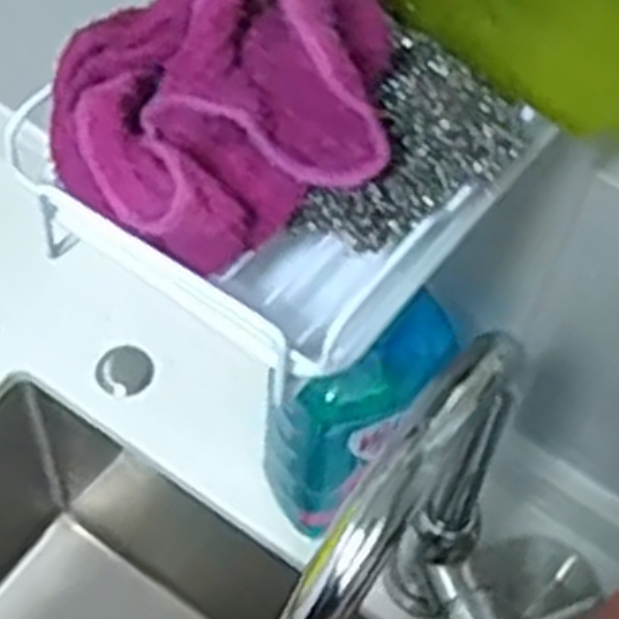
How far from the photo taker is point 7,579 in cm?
93.7

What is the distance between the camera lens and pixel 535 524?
748 millimetres

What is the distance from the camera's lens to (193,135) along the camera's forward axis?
406mm

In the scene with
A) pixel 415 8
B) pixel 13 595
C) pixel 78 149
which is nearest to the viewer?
pixel 78 149

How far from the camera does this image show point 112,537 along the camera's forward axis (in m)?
1.001

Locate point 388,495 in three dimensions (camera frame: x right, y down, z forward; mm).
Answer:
(27, 64, 414)

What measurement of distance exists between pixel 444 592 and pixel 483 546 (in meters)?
0.082

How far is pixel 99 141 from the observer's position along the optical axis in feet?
1.288

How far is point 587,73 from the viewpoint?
435mm

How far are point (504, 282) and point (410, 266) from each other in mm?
217

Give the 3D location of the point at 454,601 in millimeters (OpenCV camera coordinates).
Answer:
(80, 162, 668)

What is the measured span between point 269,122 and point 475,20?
0.104m

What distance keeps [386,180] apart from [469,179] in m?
0.031

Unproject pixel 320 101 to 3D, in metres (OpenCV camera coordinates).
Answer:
(0.003, -0.068, 0.398)

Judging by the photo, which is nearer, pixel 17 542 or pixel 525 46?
pixel 525 46

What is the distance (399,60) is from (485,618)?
359 mm

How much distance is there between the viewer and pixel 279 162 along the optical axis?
0.392 metres

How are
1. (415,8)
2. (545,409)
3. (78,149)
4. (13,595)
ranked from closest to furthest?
1. (78,149)
2. (415,8)
3. (545,409)
4. (13,595)

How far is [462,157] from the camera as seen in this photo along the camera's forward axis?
0.420 metres

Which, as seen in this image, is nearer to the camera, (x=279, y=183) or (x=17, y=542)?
(x=279, y=183)

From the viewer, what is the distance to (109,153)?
393mm

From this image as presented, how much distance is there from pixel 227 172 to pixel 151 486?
630 mm

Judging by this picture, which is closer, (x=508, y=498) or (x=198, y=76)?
(x=198, y=76)
